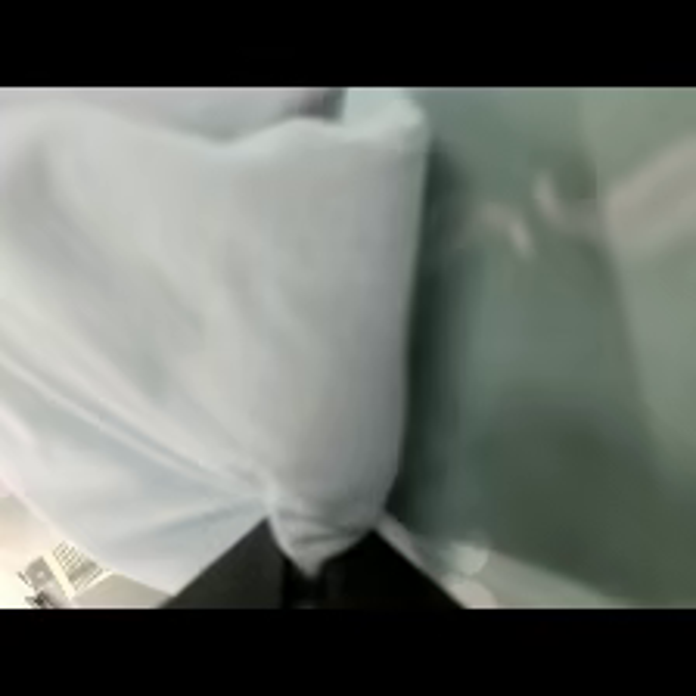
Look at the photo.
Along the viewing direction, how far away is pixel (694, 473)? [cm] About 10.4 cm.
